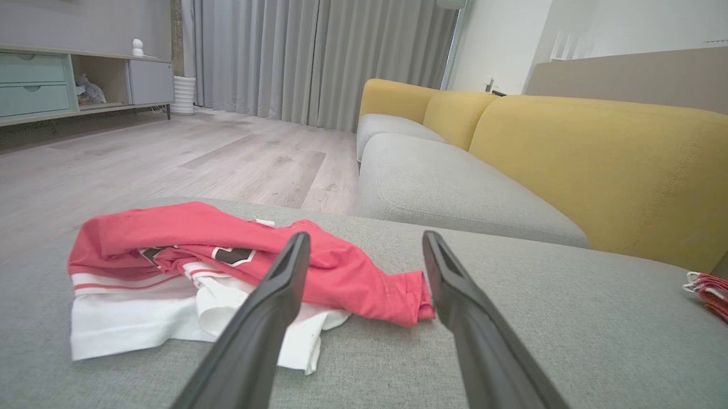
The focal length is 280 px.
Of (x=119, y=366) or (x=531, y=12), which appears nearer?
(x=119, y=366)

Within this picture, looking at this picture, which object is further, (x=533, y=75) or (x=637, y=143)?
(x=533, y=75)

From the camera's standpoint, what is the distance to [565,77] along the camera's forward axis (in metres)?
1.42

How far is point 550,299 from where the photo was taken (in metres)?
0.30

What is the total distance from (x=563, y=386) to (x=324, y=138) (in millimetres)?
2890

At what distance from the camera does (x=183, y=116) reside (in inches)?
107.46

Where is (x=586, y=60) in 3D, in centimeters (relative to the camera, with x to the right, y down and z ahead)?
(103.2, -67.2, 129.5)

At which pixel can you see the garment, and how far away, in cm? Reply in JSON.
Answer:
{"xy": [226, 269], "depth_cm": 21.7}

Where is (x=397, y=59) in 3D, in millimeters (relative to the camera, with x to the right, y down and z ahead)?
(393, -1691, 3357)

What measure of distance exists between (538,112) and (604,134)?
35.0 centimetres

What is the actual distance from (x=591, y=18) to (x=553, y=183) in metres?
1.37

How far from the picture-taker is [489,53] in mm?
2282

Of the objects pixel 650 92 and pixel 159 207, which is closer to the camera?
pixel 159 207

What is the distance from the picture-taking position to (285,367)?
18.6 centimetres

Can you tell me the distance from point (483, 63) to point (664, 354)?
8.463 ft

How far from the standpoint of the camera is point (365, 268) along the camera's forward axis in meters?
0.25

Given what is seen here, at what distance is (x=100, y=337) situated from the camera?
0.561 ft

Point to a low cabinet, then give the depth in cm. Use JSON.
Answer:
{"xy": [64, 85], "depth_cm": 150.7}

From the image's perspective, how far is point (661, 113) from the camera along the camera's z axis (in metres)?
0.67
